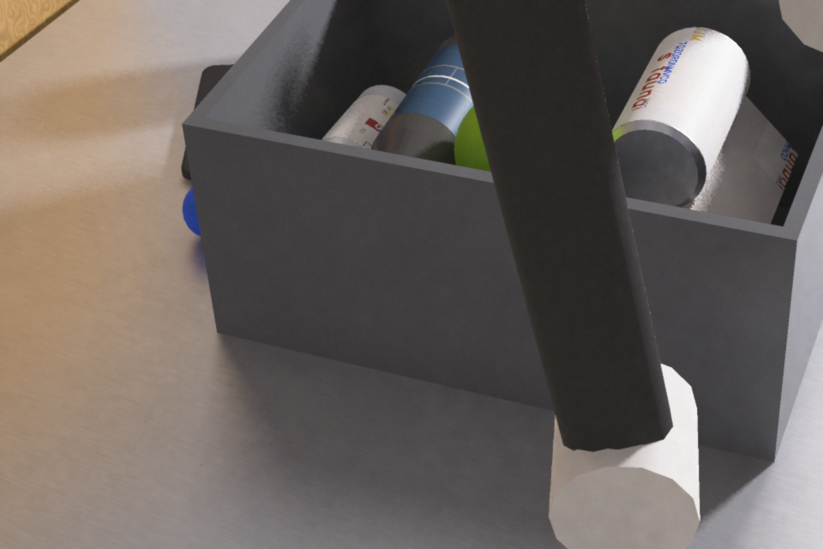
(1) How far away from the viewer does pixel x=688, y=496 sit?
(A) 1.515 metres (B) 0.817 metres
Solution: (B) 0.817 metres
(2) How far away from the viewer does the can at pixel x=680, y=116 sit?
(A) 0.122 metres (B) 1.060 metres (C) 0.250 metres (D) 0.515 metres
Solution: (B) 1.060 metres
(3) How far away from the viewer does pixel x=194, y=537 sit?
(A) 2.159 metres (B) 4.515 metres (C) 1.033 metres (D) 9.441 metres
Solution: (C) 1.033 metres
